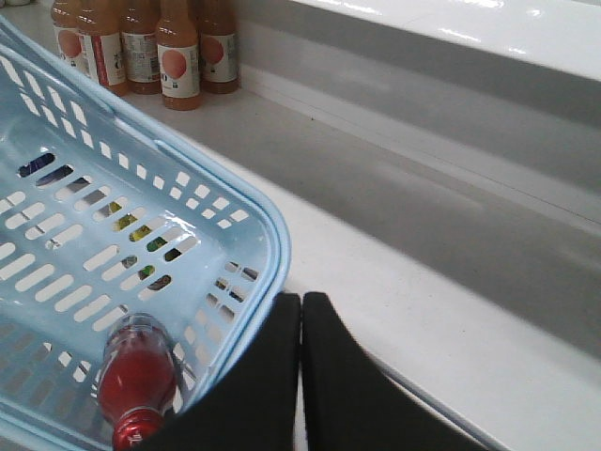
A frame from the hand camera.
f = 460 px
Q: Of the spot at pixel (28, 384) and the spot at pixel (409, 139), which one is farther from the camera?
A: spot at pixel (409, 139)
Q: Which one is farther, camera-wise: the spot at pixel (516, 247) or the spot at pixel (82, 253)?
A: spot at pixel (516, 247)
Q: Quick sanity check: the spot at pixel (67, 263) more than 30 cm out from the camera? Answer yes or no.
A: Yes.
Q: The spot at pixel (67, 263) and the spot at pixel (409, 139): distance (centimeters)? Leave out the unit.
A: 48.5
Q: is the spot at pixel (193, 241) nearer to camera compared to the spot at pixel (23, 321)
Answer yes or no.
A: No.
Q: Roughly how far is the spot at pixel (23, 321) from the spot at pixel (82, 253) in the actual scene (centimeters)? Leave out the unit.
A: 7.3
